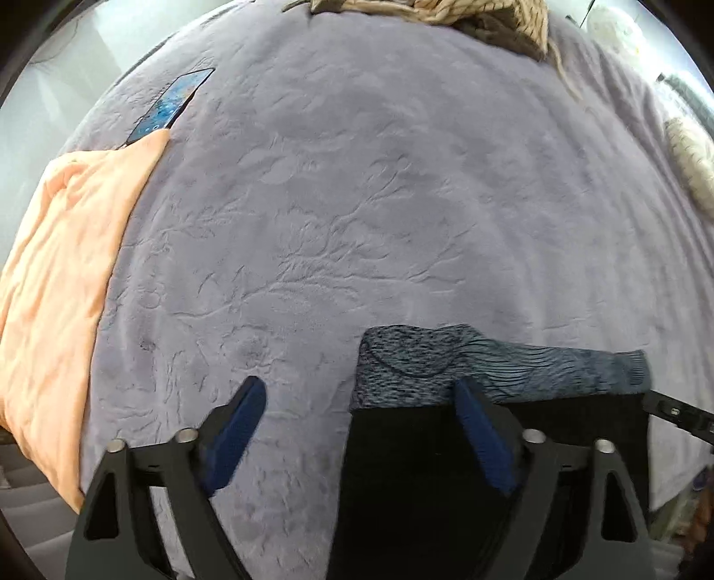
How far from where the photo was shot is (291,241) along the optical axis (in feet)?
0.549

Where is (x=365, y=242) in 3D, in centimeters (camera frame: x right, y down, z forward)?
(0.5, -3.9, 17.0)

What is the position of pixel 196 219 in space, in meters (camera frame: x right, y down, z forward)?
(-0.117, -0.062, 0.167)

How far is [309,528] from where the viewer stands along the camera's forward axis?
12.4 centimetres

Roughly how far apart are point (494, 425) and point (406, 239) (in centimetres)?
12.7

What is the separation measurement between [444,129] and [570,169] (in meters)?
0.173

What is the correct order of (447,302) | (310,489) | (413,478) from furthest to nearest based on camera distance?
1. (447,302)
2. (310,489)
3. (413,478)

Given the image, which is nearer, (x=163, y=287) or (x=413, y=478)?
(x=413, y=478)

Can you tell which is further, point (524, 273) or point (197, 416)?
point (524, 273)

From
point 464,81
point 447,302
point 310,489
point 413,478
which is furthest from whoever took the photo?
point 464,81

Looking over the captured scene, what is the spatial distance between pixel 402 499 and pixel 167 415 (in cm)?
14.9

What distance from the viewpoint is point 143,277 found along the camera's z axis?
6.16 inches

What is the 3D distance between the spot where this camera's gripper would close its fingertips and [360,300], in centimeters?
4.9

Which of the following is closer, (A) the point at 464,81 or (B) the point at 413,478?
(B) the point at 413,478

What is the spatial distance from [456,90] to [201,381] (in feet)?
1.137

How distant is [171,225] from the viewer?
16.5 centimetres

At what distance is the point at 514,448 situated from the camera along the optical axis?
6.2cm

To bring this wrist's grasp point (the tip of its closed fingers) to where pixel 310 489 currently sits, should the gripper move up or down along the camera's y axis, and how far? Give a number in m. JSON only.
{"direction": "down", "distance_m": 0.073}

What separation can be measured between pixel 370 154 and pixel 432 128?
0.217ft

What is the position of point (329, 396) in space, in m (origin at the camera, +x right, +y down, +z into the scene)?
(-0.016, 0.052, 0.149)

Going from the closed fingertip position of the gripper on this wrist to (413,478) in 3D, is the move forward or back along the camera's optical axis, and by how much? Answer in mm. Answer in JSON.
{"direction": "back", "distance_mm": 26}

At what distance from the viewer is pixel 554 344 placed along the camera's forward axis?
166 millimetres

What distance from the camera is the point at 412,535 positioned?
9.8cm

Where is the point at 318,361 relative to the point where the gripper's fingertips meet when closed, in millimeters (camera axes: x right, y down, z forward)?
(-22, -3, 23)

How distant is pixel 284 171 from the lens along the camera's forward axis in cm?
17.3

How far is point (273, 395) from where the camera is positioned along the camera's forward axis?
14.6 centimetres

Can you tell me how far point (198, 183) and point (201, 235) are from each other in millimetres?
49
